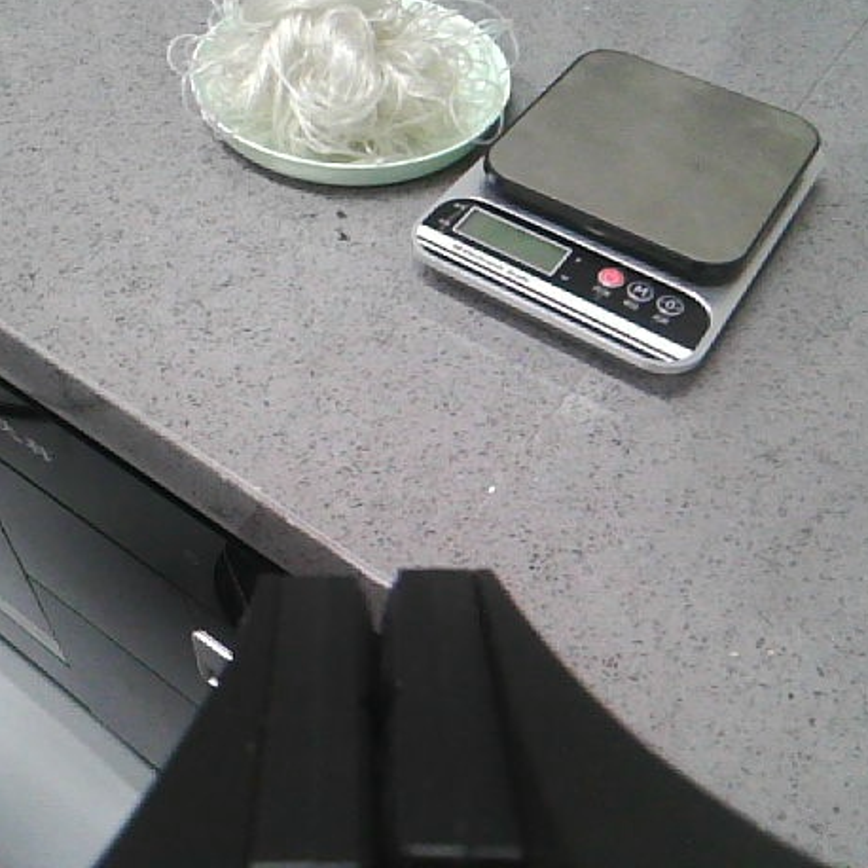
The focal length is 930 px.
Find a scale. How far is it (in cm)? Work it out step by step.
Pixel: (624, 213)
Edges: (501, 137), (762, 263)
Span in the image = sqrt((762 - 501)^2 + (263 - 137)^2) = 290 px
Real span: about 14.1 cm
Depth = focal length * real span / span in the image = 930 * 14.1 / 290 = 45.2 cm
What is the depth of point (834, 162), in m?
0.535
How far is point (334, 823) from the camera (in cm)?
7.0
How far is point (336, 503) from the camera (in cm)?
37.6
